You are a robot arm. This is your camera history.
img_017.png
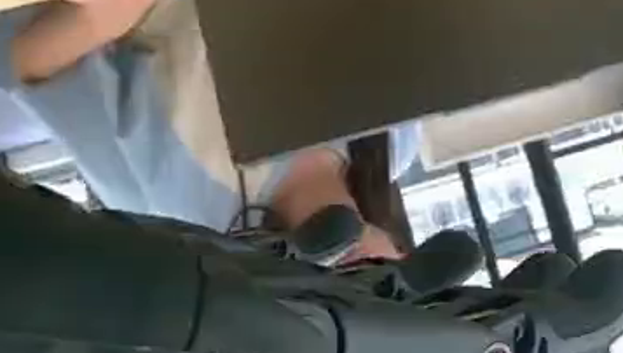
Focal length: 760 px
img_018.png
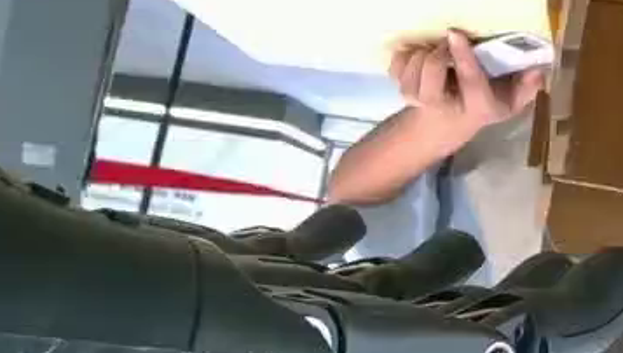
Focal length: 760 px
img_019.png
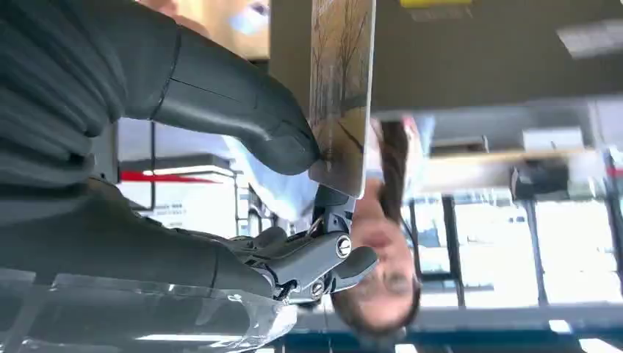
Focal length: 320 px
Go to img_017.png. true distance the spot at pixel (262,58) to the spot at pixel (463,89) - 12.7 centimeters
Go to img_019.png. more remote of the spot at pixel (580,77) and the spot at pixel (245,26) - the spot at pixel (245,26)
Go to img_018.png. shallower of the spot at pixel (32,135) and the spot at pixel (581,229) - the spot at pixel (581,229)
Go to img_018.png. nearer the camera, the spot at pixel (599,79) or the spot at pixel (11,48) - the spot at pixel (599,79)
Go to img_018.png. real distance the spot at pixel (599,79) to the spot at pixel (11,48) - 104.5 centimeters
